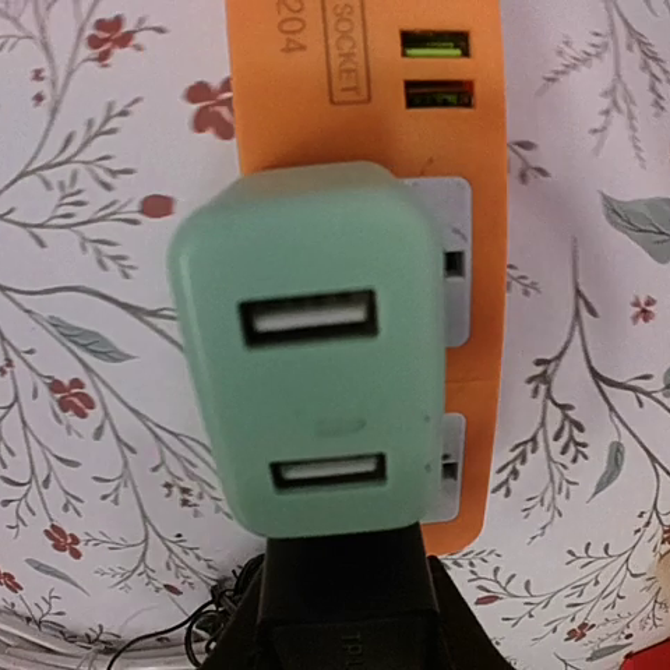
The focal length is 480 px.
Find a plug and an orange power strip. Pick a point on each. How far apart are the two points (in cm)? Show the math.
Plug: at (306, 271), depth ≈ 5.3 cm
Orange power strip: at (337, 84), depth ≈ 7.1 cm
Offset in the image plane ≈ 3.4 cm
Depth offset = 7.1 - 5.3 = 1.8 cm
Straight-line distance = √(offset in the image plane² + depth offset²) = √(3.4² + 1.8²) = 3.8 cm
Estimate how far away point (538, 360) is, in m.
0.132
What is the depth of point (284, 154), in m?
0.076
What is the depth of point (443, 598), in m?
0.078
